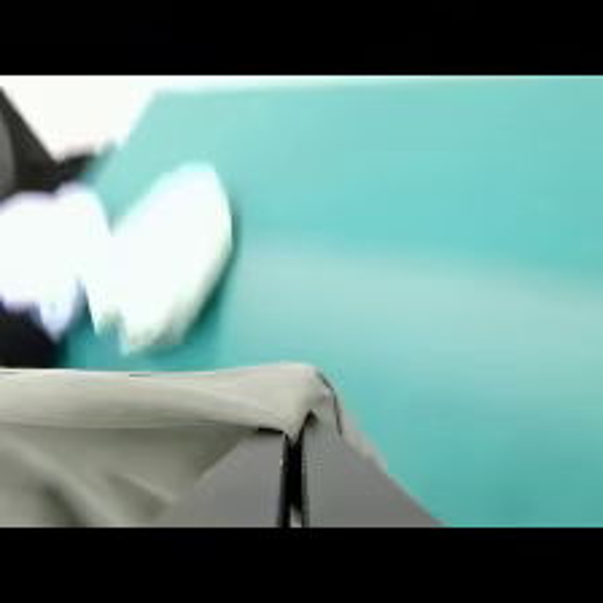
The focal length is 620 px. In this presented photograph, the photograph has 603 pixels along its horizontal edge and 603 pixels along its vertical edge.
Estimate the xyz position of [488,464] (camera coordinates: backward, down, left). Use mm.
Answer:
(-519, 109, -191)

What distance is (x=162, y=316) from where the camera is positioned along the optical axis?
70.0 cm

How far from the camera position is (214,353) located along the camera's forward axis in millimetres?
691

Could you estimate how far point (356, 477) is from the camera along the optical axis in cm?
12.4

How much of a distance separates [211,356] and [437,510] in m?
0.296

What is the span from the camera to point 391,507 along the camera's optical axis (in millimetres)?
111

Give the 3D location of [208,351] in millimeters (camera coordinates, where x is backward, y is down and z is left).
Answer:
(-696, 18, 60)

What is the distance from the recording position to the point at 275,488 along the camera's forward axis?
119mm

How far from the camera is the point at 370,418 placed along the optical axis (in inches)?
22.83

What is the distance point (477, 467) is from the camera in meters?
0.520

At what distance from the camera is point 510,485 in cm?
50.3

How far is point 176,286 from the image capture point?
711 millimetres

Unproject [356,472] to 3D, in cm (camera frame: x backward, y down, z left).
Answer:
(-12.7, 2.8, -2.0)
